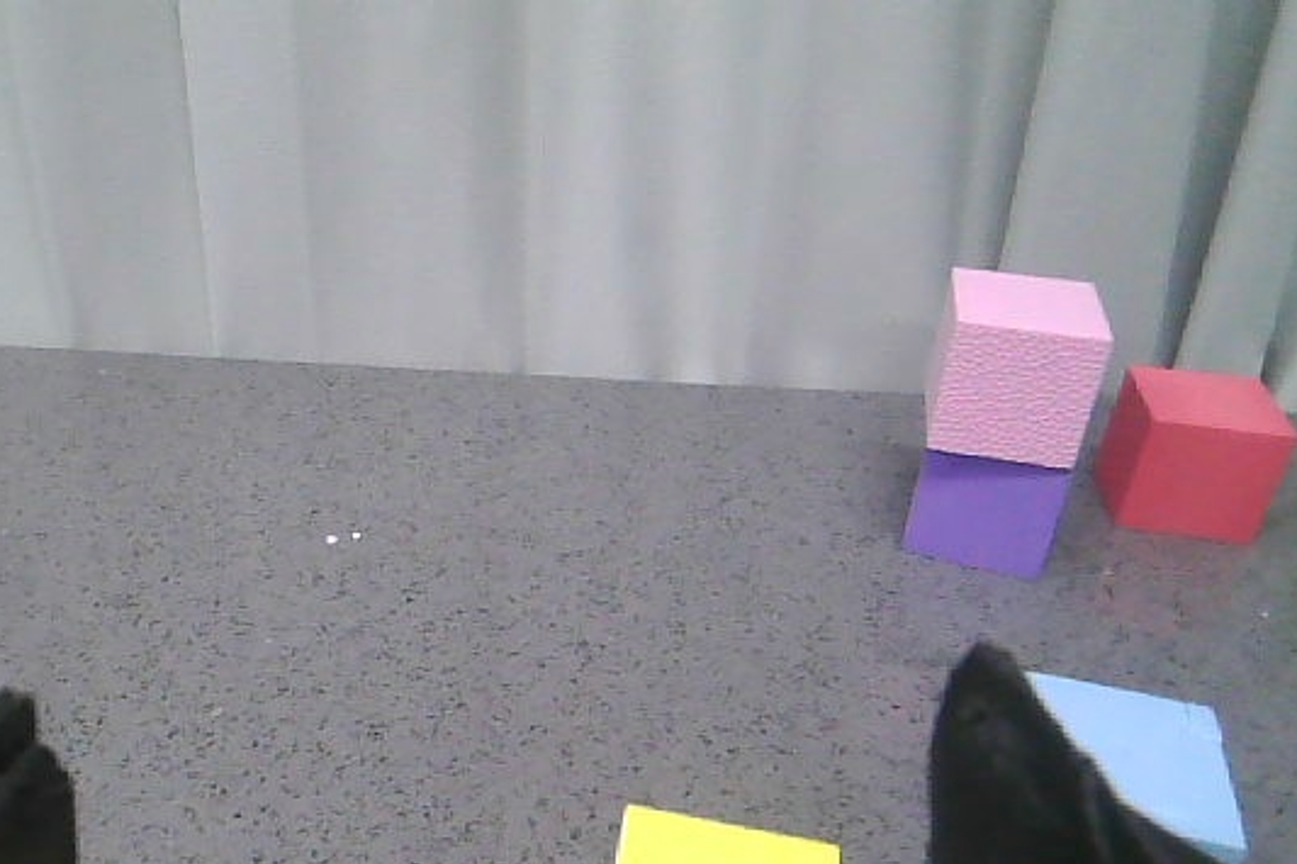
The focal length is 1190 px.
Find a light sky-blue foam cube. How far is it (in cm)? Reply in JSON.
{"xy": [1154, 748], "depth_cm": 36.8}
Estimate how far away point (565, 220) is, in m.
0.66
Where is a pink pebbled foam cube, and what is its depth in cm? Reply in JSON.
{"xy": [1025, 341], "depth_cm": 48.3}
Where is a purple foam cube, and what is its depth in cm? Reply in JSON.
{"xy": [981, 512], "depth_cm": 53.2}
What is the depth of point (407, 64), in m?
0.62
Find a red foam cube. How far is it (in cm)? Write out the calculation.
Pixel: (1198, 444)
Opposite edges: (1185, 533), (1208, 374)
Size in the image = √((1208 - 1185)² + (533 - 374)²) = 161 px
Actual size ≈ 7.8 cm
Depth = focal length × actual size / size in the image = 1190 × 7.8 / 161 = 57.7 cm
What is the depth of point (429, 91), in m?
0.62
